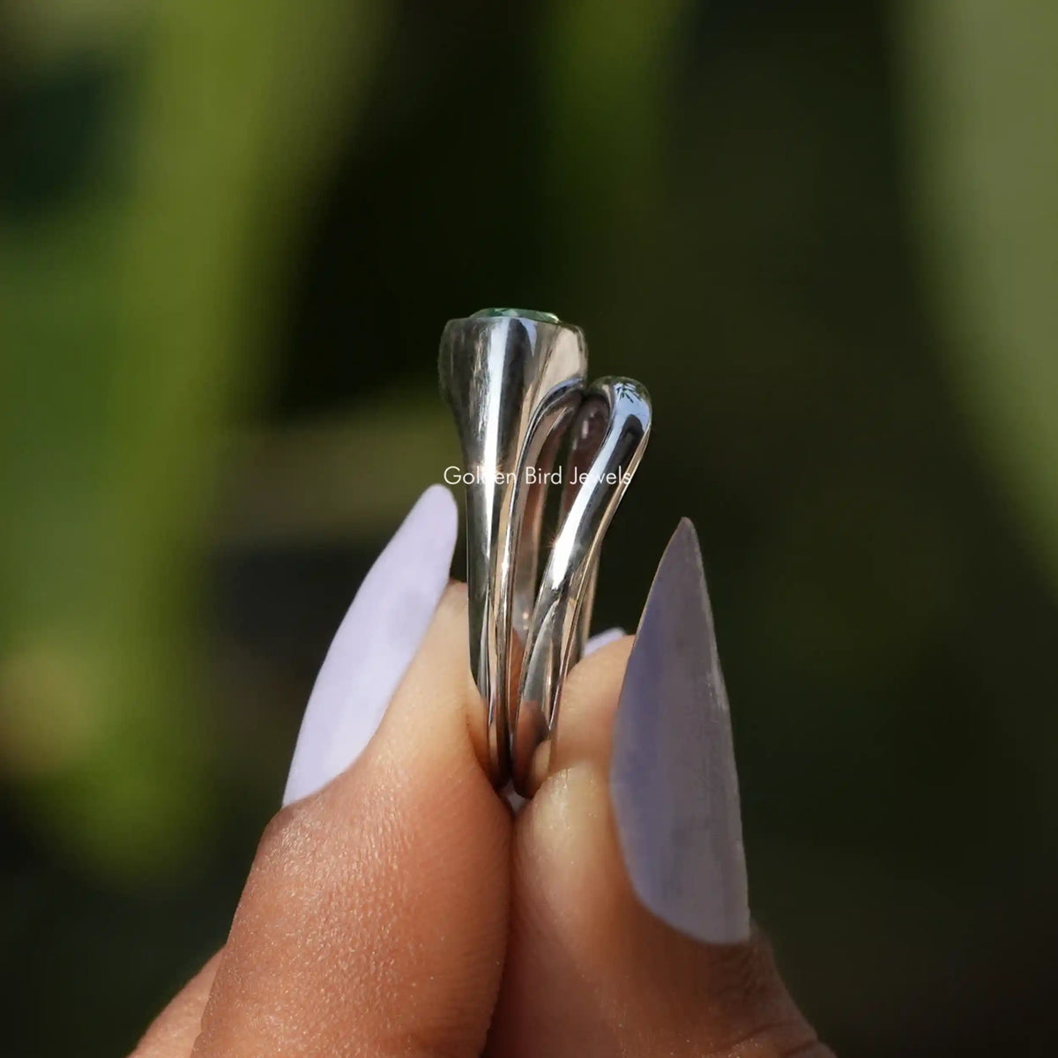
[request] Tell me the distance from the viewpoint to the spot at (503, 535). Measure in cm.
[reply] 7.3 cm.
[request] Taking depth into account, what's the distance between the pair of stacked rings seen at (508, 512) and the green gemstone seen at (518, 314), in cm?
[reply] 1.0 cm.
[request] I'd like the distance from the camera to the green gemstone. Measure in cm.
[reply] 7.2 cm.
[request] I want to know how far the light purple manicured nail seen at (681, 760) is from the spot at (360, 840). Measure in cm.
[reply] 1.7 cm.
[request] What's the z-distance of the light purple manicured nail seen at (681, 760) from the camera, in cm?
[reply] 6.9 cm.
